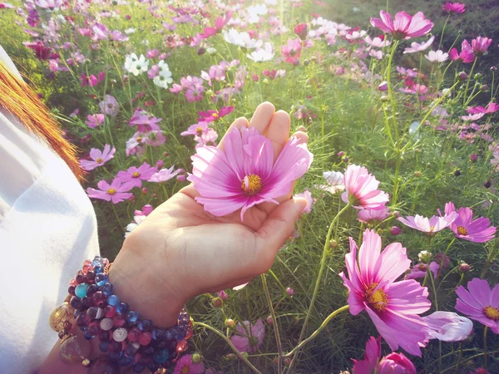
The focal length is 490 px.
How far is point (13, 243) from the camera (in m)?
0.282
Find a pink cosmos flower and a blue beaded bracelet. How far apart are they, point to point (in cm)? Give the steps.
Pink cosmos flower: at (386, 292), depth ~ 27.1 cm
Blue beaded bracelet: at (123, 322), depth ~ 27.5 cm
Gap in the image plane ~ 14.9 cm
Depth gap = 27.5 - 27.1 = 0.4 cm
Total distance = sqrt(gap in the image plane**2 + depth gap**2) = sqrt(14.9**2 + 0.4**2) = 14.9 cm
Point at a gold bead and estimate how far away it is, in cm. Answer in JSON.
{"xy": [74, 349], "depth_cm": 27.3}
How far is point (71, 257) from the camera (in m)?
0.320
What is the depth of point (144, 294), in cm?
28.7
